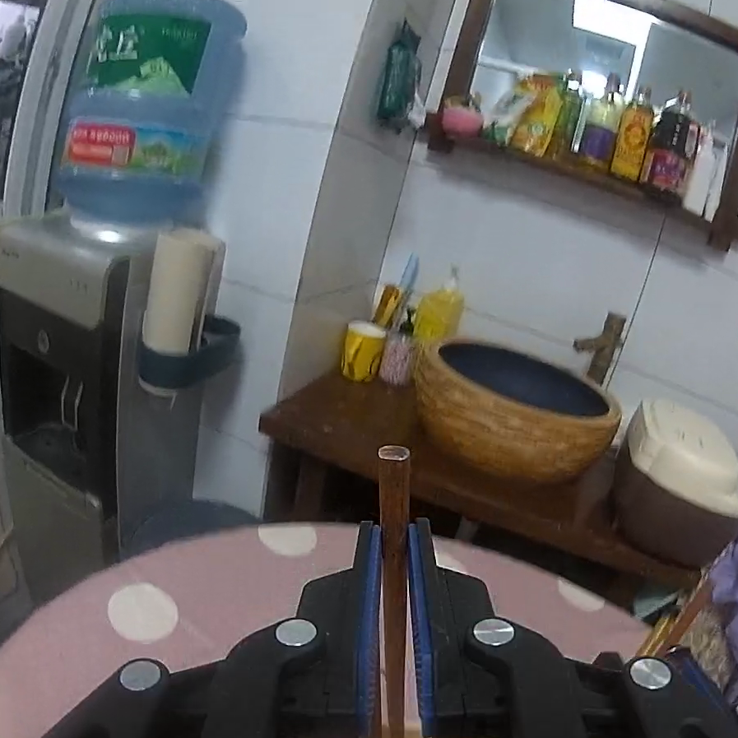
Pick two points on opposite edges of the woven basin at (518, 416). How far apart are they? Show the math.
Physical size ≈ 34.2 cm
Edges: (416, 374), (602, 453)
Apparent size = √((602 - 416)² + (453 - 374)²) = 202 px
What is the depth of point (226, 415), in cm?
93.8
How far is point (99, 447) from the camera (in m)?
0.700
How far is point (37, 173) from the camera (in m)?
0.693
